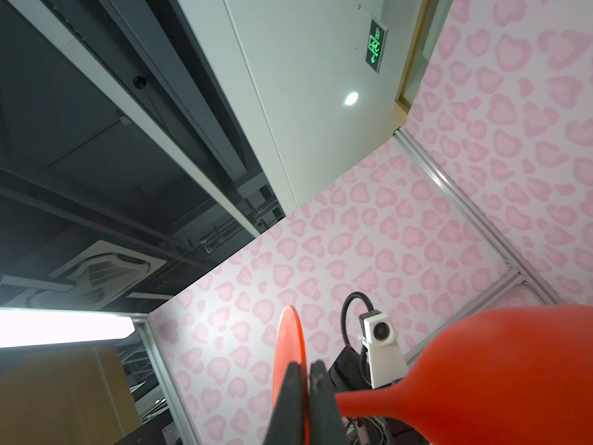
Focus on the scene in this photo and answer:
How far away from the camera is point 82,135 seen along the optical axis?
7.573 feet

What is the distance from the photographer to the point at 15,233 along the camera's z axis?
7.451ft

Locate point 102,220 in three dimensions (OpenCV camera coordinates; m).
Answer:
(-1.691, -0.013, 2.465)

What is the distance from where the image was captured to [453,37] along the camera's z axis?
0.623 metres

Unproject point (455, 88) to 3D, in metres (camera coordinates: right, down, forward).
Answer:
(0.402, -0.316, 0.690)

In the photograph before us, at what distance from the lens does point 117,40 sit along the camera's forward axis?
192.3cm

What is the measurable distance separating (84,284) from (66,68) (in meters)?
1.647

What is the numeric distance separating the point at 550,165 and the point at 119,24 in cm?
218.0

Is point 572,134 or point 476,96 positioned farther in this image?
point 476,96

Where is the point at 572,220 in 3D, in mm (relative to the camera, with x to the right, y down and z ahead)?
(614, -4, 603)

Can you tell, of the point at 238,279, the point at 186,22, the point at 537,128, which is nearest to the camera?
the point at 537,128

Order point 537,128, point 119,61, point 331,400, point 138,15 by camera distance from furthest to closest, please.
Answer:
point 119,61, point 138,15, point 537,128, point 331,400

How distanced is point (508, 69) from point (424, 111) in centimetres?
27.2

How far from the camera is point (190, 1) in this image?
1.342 metres

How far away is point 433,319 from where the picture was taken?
0.807 m

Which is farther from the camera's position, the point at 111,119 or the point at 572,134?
the point at 111,119

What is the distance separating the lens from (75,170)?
2.511m

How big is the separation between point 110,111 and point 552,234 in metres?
2.827

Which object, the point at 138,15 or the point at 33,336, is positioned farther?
the point at 138,15

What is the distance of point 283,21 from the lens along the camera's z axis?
167.1 cm

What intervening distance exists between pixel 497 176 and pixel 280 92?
67.30 inches

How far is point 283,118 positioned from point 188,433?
2.054m

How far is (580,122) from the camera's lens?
495mm
